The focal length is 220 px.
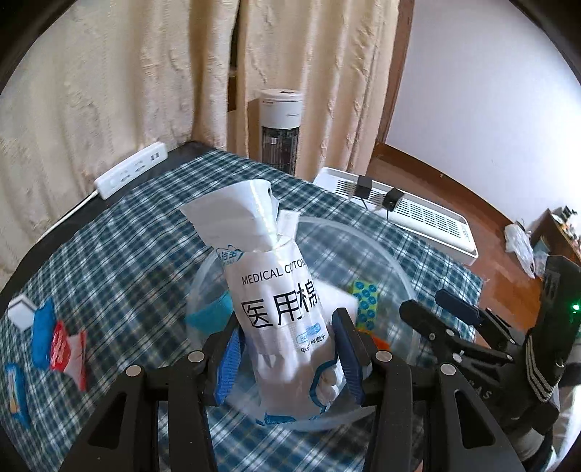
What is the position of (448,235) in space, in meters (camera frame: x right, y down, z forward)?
(0.454, -0.058, 0.533)

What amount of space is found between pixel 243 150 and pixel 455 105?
87.88 inches

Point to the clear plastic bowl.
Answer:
(403, 287)

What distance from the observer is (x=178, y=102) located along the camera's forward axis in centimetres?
38.2

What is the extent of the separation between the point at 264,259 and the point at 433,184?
2644mm

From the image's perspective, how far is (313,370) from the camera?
0.093 metres

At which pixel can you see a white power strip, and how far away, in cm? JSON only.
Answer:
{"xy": [131, 174], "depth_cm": 37.1}

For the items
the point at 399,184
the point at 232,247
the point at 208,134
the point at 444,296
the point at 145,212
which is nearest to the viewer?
the point at 232,247

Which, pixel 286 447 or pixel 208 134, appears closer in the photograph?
pixel 286 447

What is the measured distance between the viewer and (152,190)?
352 mm

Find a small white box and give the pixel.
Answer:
(20, 309)

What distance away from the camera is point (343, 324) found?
0.101 metres

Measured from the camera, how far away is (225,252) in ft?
0.310

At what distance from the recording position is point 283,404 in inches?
3.53

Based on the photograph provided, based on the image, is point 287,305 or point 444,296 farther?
point 444,296

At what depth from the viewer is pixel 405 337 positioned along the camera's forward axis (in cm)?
20.1

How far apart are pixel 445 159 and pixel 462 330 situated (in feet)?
7.869

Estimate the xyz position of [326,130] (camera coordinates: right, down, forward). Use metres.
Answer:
(0.139, -0.501, 0.794)

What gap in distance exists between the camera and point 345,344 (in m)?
0.093

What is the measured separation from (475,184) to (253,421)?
2703 mm
